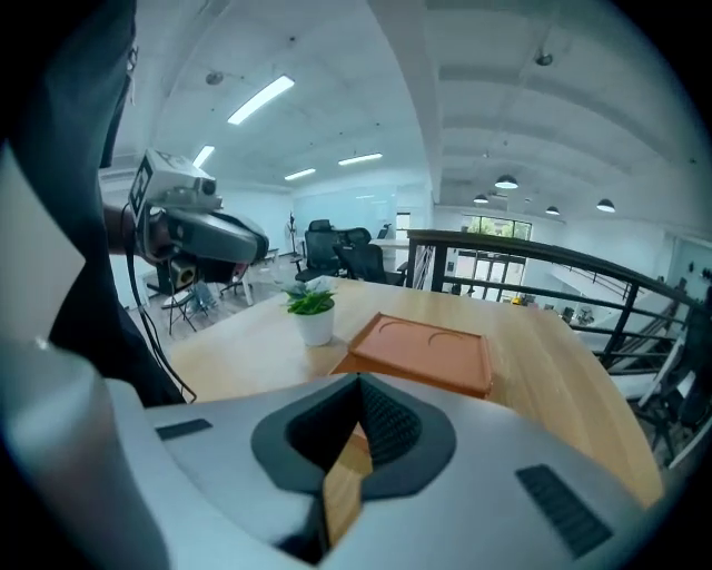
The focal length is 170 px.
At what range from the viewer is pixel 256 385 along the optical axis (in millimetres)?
280

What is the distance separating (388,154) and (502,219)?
451.0cm

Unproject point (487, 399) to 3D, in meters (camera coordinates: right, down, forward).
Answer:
(0.245, 0.212, 0.236)

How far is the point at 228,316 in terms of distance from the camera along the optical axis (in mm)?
2084

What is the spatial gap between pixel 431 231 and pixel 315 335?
2.395 ft

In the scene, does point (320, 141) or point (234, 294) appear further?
point (320, 141)

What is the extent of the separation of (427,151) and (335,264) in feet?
7.258

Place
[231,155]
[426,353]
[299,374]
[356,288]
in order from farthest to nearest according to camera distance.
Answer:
[231,155] → [356,288] → [299,374] → [426,353]

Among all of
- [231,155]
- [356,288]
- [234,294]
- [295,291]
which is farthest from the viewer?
[231,155]

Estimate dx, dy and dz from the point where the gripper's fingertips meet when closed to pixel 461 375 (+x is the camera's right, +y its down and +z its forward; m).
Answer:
(0.173, 0.090, 0.122)

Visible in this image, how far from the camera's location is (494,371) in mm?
293

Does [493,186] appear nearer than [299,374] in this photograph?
No

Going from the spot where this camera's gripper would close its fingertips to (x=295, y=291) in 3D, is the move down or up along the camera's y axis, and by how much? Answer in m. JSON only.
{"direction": "up", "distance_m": 0.044}

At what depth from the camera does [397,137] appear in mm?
3401

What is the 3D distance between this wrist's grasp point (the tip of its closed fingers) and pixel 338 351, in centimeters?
30.6

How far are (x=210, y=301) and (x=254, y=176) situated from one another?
4.544 metres

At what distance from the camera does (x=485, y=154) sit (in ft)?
10.074

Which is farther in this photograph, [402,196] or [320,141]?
[402,196]

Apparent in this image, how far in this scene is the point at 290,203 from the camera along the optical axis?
19.368 ft

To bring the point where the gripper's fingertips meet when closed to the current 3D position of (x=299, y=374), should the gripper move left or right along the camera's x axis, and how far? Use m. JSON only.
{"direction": "left", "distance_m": 0.116}

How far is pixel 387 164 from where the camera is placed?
14.719ft

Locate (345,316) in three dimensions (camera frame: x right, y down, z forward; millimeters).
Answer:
(-43, 98, 548)

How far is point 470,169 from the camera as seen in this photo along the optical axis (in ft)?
13.068

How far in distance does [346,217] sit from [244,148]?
3.713m

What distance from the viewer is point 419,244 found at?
837 mm

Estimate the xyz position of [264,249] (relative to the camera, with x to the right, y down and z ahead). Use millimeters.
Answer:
(-87, -34, 142)

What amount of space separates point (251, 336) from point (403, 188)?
5.570 metres
